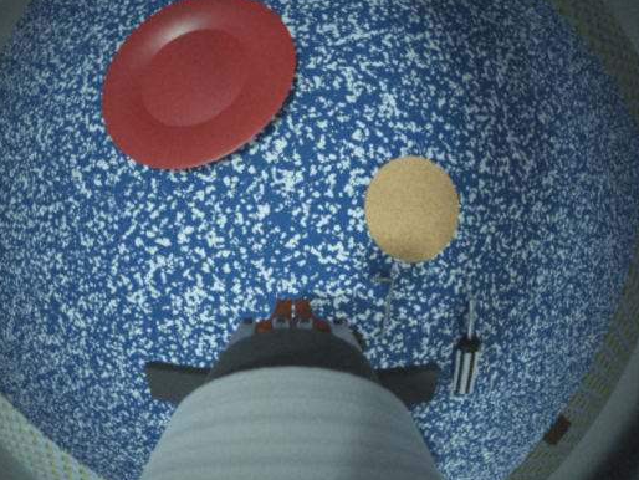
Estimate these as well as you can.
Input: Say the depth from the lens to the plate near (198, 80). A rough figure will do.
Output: 7 in
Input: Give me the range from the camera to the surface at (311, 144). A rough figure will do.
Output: 8 in
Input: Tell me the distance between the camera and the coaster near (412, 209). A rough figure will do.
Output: 9 in
